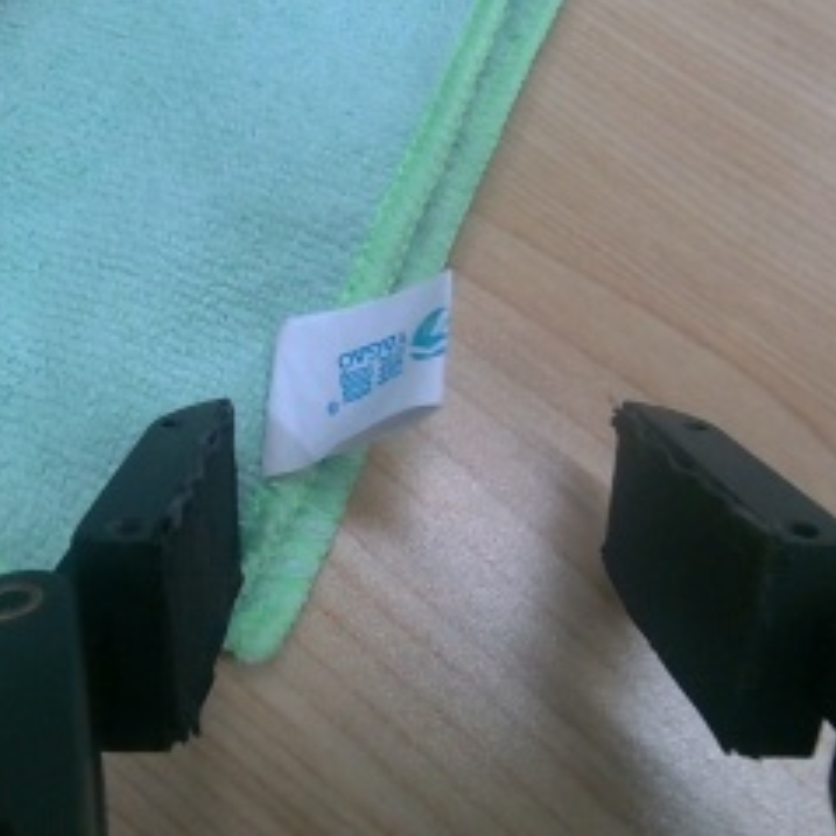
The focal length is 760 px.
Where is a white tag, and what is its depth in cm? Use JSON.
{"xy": [362, 355], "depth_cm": 10.4}
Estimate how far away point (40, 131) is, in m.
0.134
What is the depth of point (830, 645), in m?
0.066
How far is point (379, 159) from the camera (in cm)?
13.4
